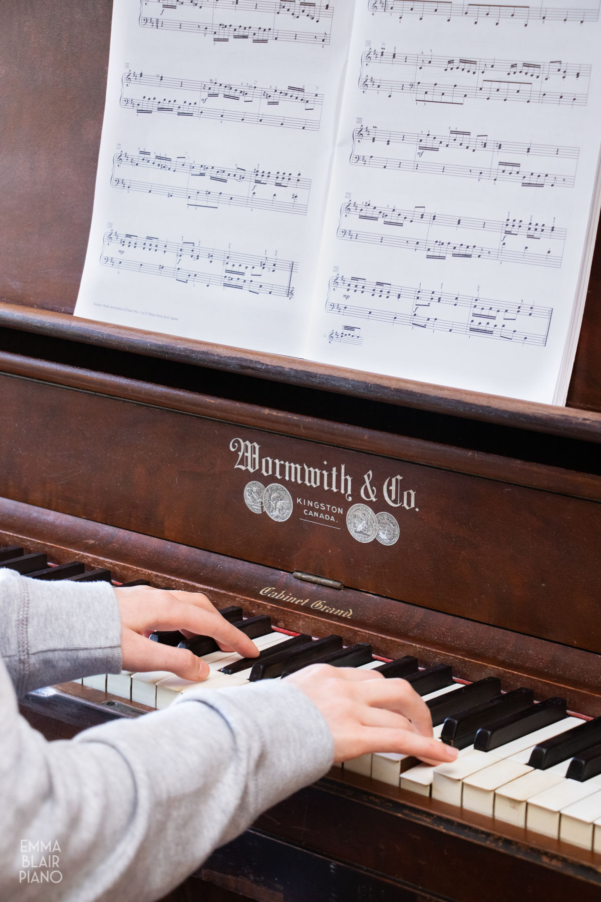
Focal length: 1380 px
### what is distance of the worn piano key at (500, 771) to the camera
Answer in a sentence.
The depth is 32.4 in.

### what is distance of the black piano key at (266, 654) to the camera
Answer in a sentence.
The depth is 37.7 in.

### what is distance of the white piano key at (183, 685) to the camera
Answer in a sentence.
The depth is 35.9 in.

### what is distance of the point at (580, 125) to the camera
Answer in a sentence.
The depth is 37.1 in.

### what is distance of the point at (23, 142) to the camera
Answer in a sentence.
The depth is 46.9 in.

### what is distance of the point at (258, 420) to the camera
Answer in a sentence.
The depth is 41.5 in.

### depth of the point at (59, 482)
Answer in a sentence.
I'd say 46.7 in.

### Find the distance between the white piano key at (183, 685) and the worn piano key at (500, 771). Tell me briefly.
Looks like 8.6 in.

